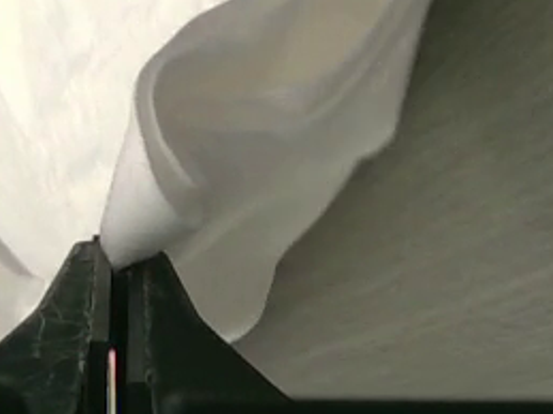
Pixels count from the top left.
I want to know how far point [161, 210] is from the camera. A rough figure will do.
About 0.13 m.
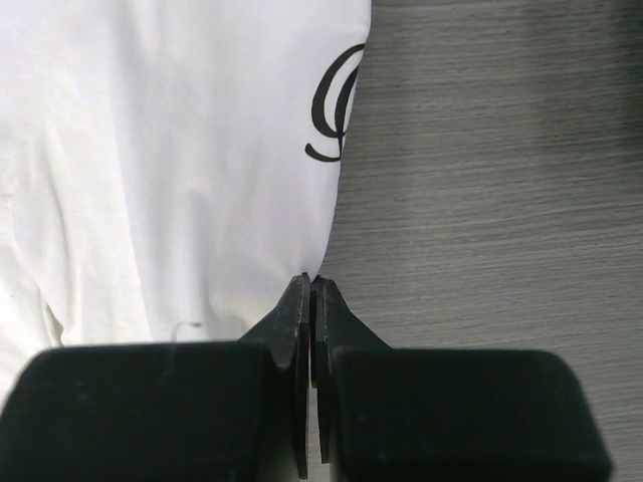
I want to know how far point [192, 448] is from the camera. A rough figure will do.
About 0.03 m.
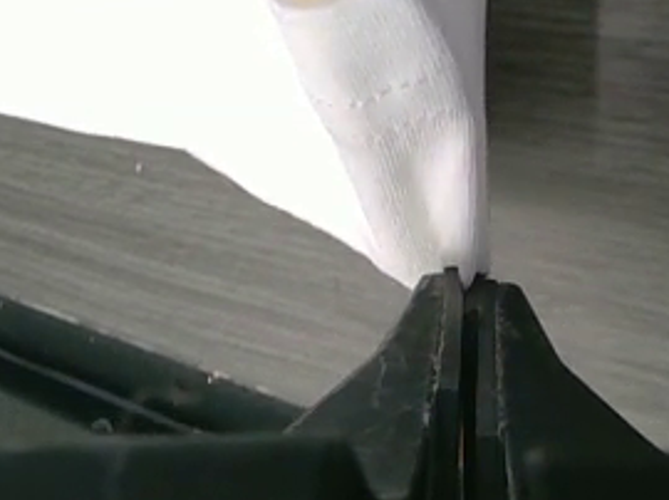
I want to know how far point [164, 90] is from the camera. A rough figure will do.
About 0.21 m.
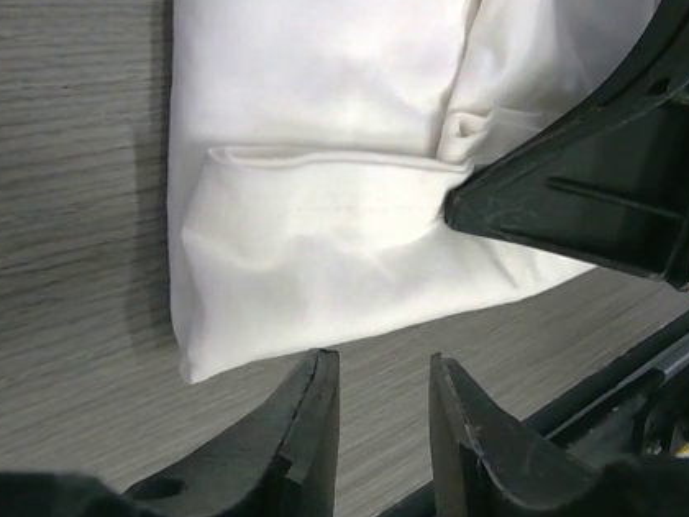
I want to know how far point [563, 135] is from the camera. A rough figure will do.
About 0.22 m.
